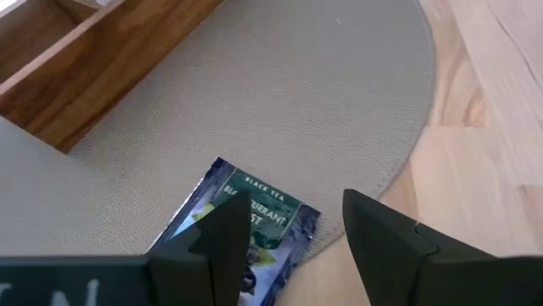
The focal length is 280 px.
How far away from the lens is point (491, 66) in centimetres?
16.7

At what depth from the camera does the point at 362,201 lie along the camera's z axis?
0.092 m

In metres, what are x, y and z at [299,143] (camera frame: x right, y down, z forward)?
(0.015, -0.007, 0.158)

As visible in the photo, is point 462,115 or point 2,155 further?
point 2,155

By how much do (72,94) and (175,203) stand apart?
0.095 m

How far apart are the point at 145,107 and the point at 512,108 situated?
0.224 meters

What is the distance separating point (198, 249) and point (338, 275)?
0.083m

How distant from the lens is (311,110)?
16.8 centimetres

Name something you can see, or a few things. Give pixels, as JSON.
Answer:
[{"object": "dark blue tea packet", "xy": [254, 223]}]

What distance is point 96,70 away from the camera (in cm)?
17.2

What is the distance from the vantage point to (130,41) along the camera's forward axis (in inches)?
7.21

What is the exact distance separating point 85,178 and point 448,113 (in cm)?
21.8

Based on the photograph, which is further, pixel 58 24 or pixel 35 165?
pixel 58 24

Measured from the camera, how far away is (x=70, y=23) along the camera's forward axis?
20.6 cm

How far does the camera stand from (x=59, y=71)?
6.10 inches

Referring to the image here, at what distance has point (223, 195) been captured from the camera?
0.464 feet

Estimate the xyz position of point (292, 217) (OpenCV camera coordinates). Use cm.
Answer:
(0.9, 2.9, 13.2)

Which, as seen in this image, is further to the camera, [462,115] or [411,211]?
[462,115]
